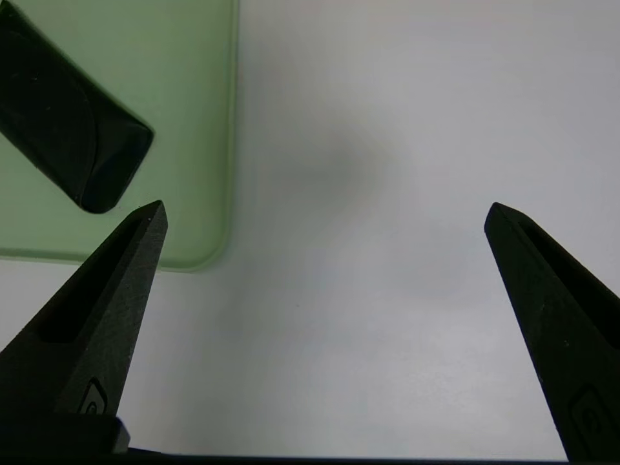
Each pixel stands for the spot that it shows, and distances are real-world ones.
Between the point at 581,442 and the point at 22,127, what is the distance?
13.19 inches

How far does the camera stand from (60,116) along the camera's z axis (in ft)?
0.90

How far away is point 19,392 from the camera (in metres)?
0.06

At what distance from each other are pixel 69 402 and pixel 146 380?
0.28 metres

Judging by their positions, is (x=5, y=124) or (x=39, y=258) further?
(x=39, y=258)

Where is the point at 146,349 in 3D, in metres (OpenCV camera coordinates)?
(-0.124, 0.088, 0.310)

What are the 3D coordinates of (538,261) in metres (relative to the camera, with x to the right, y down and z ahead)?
(0.051, 0.006, 0.096)

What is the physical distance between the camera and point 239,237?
0.30m

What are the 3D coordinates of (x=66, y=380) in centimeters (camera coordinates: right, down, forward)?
(-3.8, 2.3, 6.2)

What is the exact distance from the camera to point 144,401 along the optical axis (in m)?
0.31

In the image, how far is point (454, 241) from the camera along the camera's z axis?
0.28m

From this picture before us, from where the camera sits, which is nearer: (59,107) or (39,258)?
(59,107)

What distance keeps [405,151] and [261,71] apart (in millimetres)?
115

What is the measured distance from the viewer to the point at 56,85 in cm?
27.8

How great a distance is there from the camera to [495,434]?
0.28 metres

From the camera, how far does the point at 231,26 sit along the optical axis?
29.5 cm

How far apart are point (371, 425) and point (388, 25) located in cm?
27.2

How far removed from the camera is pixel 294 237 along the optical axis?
0.964ft

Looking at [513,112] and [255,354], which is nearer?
[513,112]

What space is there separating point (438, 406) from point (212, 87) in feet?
0.89

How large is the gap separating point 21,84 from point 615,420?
0.35m
